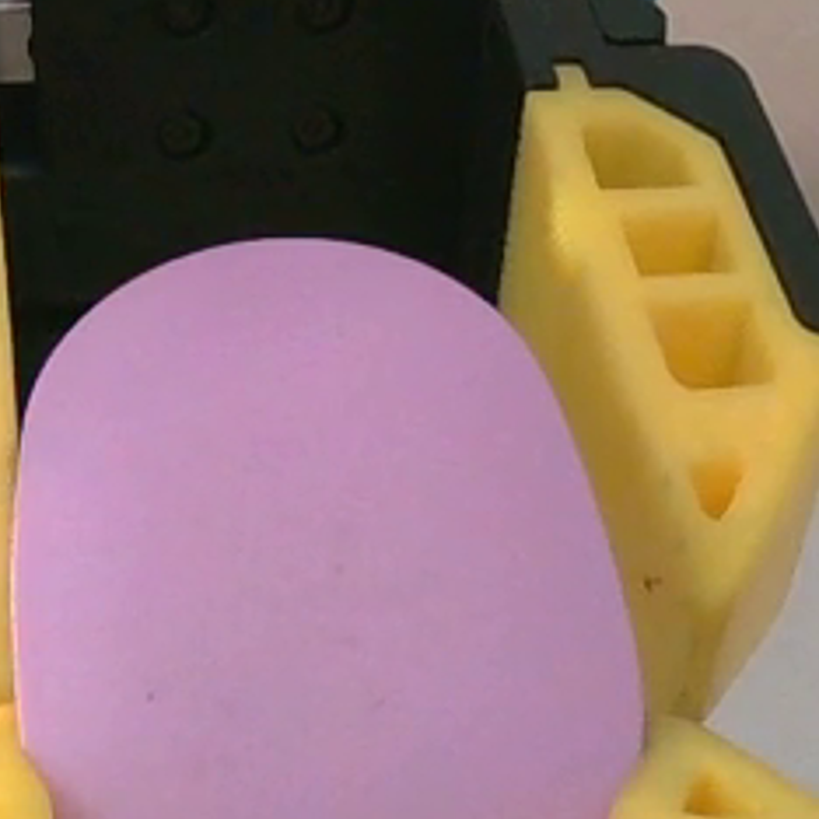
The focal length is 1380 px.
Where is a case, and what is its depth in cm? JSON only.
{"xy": [313, 596], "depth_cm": 8.6}
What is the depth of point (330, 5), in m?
0.16
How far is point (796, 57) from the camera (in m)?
0.82
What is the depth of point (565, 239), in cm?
12.9
